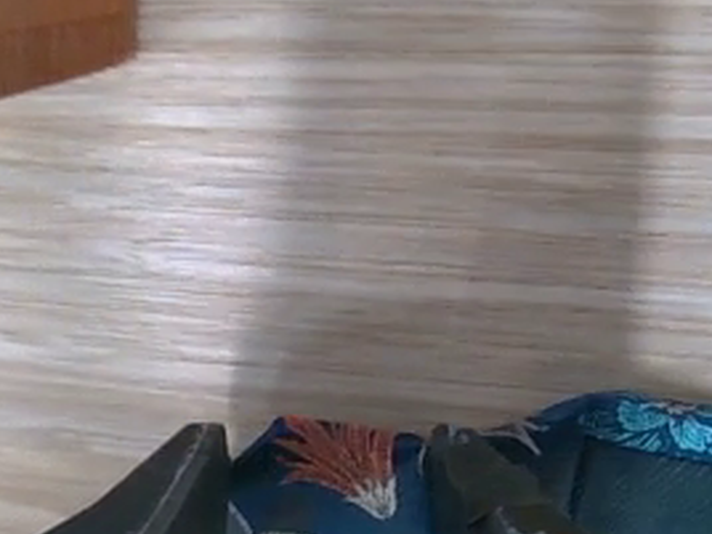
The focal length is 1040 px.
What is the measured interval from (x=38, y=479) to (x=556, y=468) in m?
0.089

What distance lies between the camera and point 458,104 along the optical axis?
138 mm

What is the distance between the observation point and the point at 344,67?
0.462 ft

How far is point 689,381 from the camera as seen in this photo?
140mm

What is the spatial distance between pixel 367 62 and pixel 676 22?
0.039 meters

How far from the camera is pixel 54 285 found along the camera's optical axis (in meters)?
0.164

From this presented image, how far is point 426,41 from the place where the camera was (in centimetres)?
13.7

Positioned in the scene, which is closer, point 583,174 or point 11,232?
point 583,174

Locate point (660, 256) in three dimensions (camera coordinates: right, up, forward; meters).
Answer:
(0.040, 0.001, 0.136)

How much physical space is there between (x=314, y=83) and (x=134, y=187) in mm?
33

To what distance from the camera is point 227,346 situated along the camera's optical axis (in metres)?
0.158

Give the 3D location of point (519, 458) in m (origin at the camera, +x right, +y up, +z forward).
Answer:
(0.023, -0.027, 0.146)

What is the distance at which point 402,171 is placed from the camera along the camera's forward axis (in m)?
0.143

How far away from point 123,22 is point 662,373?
87 mm

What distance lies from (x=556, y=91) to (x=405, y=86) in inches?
0.78

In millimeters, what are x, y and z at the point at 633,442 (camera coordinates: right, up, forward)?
(38, -24, 141)

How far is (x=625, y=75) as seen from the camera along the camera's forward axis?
5.16 inches

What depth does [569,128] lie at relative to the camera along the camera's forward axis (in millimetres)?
135

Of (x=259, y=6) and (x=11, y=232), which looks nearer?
(x=259, y=6)
